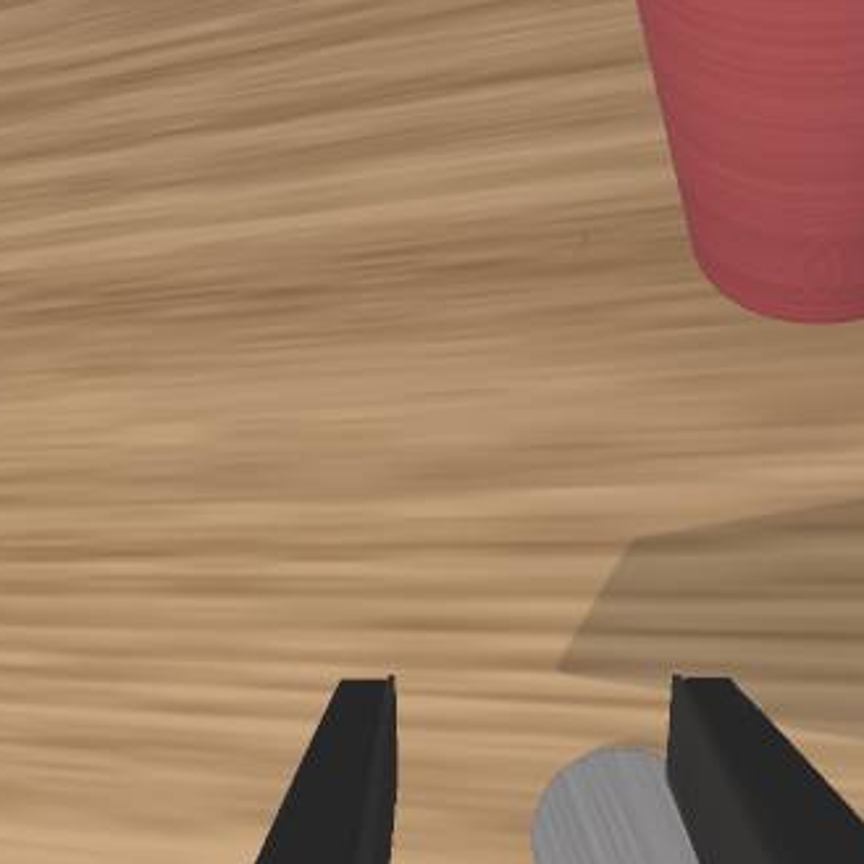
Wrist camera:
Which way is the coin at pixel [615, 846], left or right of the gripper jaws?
right

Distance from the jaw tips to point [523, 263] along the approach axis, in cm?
approximately 8.1 cm

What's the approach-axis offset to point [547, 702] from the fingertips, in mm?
approximately 21 mm

